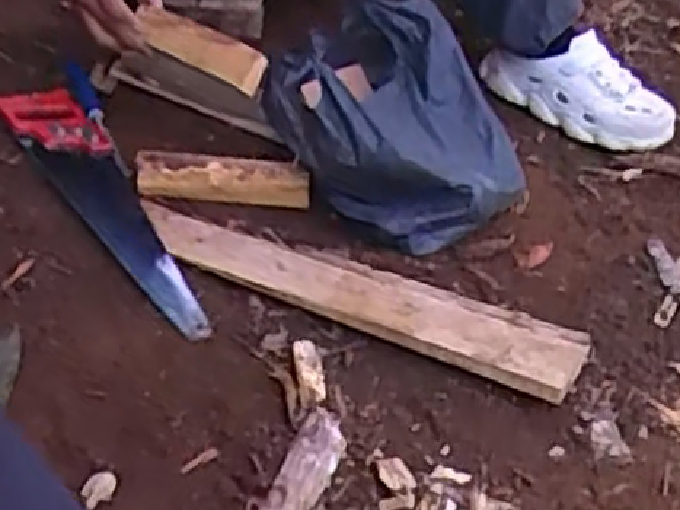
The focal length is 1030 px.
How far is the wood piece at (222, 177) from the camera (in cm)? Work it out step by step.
Edges: (136, 172), (309, 187)
True size: about 19.9 cm
Size in pixels = sqrt((309 - 136)^2 + (187 - 172)^2) = 174 px
Distance from the camera = focal length * true size / size in pixels = 1030 * 19.9 / 174 = 117.8 cm
